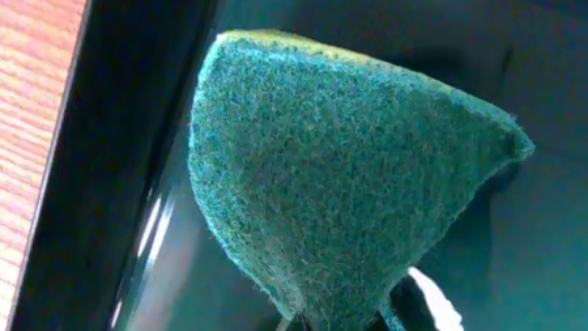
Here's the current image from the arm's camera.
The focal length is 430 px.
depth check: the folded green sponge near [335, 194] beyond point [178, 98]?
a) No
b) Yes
a)

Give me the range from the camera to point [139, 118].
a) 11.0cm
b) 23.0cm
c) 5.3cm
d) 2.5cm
a)

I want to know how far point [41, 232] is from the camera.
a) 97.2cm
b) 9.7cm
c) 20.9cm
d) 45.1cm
b)

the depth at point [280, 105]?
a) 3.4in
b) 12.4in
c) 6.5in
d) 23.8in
a)

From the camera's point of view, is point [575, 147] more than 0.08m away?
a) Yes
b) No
a)

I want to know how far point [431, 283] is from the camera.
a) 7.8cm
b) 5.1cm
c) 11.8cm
c)

